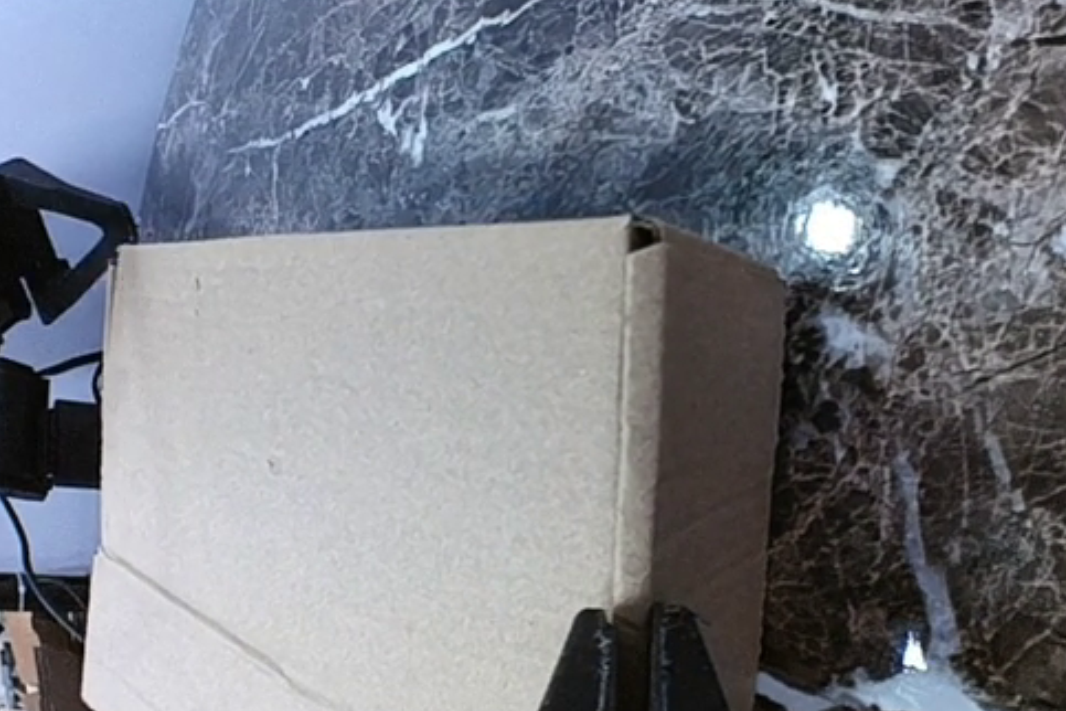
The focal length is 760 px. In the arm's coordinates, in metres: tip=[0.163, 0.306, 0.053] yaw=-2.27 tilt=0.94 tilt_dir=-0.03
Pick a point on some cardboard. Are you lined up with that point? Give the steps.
Cardboard: at (396, 451)
Spot straight below the gripper: (753, 601)
Offset right in the picture ≈ -0.038 m
Offset up in the picture ≈ 0.025 m
Picture right, in the arm's axes = (cos(yaw), sin(yaw)) = (cos(-2.27), sin(-2.27)) = (-0.644, -0.765)
Picture up, in the arm's axes = (-sin(yaw), cos(yaw)) = (0.765, -0.644)
Move = offset right * picture right + offset up * picture up = -0.038 * (-0.644, -0.765) + 0.025 * (0.765, -0.644) = (0.044, 0.013) m
Target = tip + move = (0.163, 0.306) + (0.044, 0.013) = (0.207, 0.319) m
Distance to move = sqrt(0.044^2 + 0.013^2) = 0.046 m
Lined up (within 0.02 m)? 0.046 >= 0.02, so no
